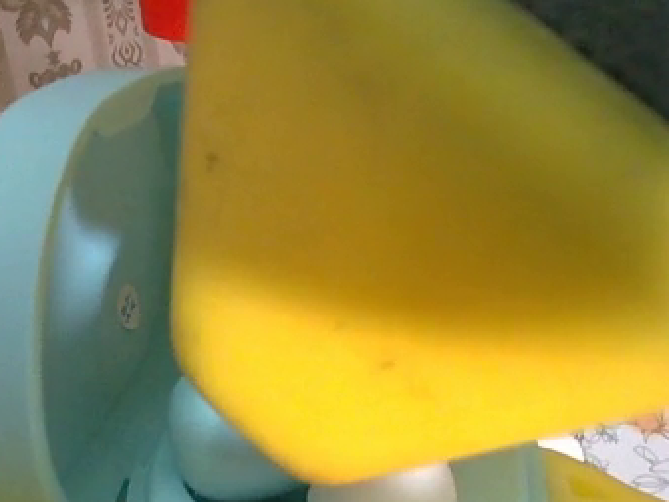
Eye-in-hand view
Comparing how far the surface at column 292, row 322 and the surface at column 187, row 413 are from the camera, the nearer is the surface at column 292, row 322.
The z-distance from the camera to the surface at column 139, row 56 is 24 inches.
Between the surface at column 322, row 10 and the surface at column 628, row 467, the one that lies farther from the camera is the surface at column 628, row 467.
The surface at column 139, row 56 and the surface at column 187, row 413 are 23 inches apart.
